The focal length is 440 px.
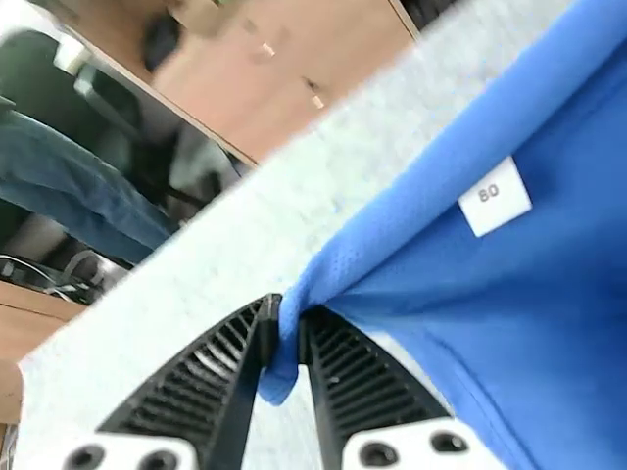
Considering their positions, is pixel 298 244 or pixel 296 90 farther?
pixel 296 90

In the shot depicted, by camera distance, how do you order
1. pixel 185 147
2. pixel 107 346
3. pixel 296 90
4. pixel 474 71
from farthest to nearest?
pixel 185 147, pixel 296 90, pixel 107 346, pixel 474 71

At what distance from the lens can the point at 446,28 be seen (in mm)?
291

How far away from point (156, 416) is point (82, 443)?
0.014 m

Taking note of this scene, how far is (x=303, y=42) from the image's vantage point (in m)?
1.006

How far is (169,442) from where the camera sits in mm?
73

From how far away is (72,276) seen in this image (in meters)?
1.904

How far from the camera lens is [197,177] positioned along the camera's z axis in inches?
67.89

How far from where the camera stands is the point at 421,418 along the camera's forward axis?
0.084 meters

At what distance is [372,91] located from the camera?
319 millimetres

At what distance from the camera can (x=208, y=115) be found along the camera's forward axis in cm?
118.3

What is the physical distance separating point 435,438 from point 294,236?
0.251 metres

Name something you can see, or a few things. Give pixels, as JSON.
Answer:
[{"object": "blue shirt", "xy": [490, 324]}, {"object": "white tag", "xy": [495, 196]}]

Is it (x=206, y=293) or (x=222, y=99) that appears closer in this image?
(x=206, y=293)

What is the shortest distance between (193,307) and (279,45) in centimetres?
80.0

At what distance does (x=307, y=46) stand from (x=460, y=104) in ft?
2.715

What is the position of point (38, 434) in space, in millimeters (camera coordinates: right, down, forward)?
(-280, 218, 475)

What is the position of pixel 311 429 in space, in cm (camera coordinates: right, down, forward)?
(0.6, 11.6, 26.0)
